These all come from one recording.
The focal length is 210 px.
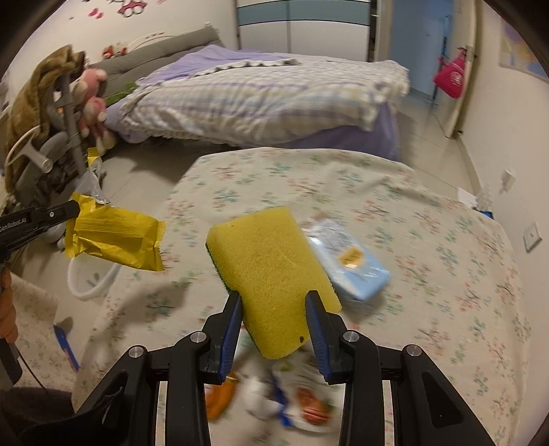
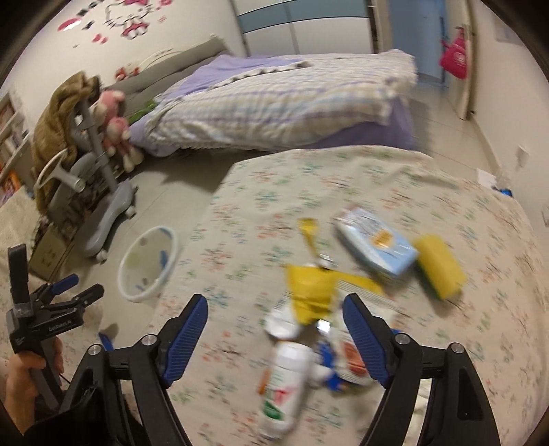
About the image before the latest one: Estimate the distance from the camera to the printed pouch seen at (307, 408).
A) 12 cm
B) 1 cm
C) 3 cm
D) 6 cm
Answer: A) 12 cm
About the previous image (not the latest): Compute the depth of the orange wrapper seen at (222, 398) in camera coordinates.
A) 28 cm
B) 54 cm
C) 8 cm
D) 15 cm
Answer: D) 15 cm
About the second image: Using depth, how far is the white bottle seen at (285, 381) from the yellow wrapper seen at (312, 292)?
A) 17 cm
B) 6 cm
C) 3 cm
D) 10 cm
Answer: D) 10 cm
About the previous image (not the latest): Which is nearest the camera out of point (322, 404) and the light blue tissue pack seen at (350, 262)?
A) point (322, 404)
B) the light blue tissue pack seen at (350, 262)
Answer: A) point (322, 404)
